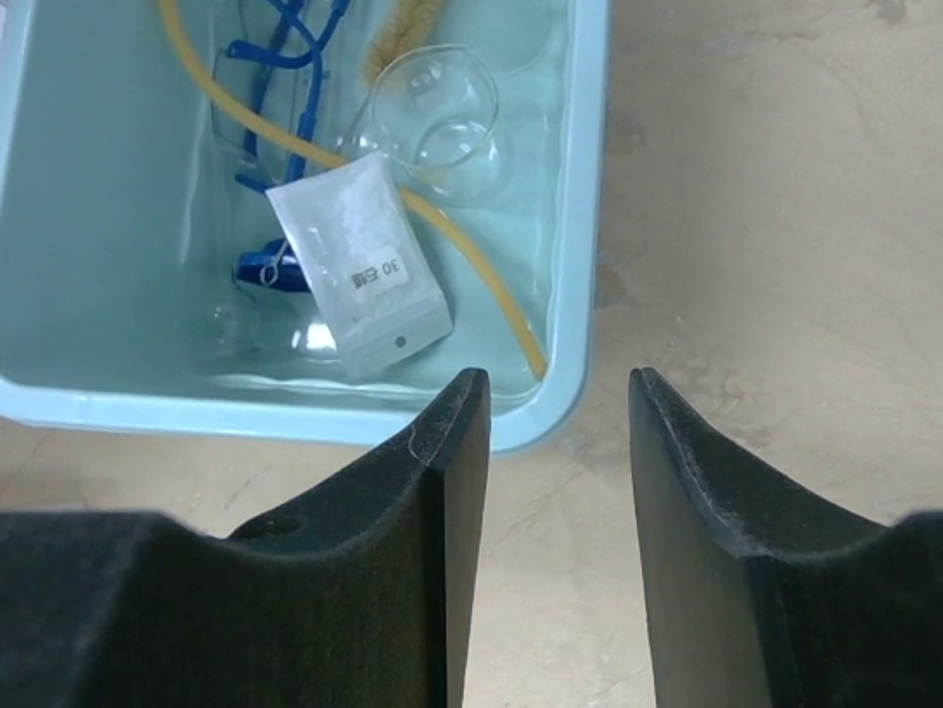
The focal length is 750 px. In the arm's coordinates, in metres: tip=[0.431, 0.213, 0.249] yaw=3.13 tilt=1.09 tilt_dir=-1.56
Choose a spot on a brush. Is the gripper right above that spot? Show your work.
Brush: pixel (407, 32)
Where the gripper would land: (573, 406)
Offset right in the picture ≈ -0.090 m
Offset up in the picture ≈ 0.199 m
Picture right, in the arm's axes = (cos(yaw), sin(yaw)) = (cos(3.13), sin(3.13)) = (-1.000, 0.012)
Picture up, in the arm's axes = (-sin(yaw), cos(yaw)) = (-0.012, -1.000)
Move = offset right · picture right + offset up · picture up = -0.090 · (-1.000, 0.012) + 0.199 · (-0.012, -1.000) = (0.088, -0.200) m
Target = tip + move = (0.431, 0.213) + (0.088, -0.200) = (0.519, 0.013) m
Length of the move = √(0.088² + (-0.200)²) = 0.219 m
Lined up (within 0.02 m)? 0.219 ≥ 0.02, so no
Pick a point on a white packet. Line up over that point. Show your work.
White packet: pixel (339, 210)
Where the gripper would land: (573, 406)
Offset right in the picture ≈ -0.114 m
Offset up in the picture ≈ 0.097 m
Picture right, in the arm's axes = (cos(yaw), sin(yaw)) = (cos(3.13), sin(3.13)) = (-1.000, 0.012)
Picture up, in the arm's axes = (-sin(yaw), cos(yaw)) = (-0.012, -1.000)
Move = offset right · picture right + offset up · picture up = -0.114 · (-1.000, 0.012) + 0.097 · (-0.012, -1.000) = (0.113, -0.098) m
Target = tip + move = (0.431, 0.213) + (0.113, -0.098) = (0.544, 0.115) m
Length of the move = √(0.113² + (-0.098)²) = 0.150 m
Lined up already (within 0.02 m)? 0.150 ≥ 0.02, so no
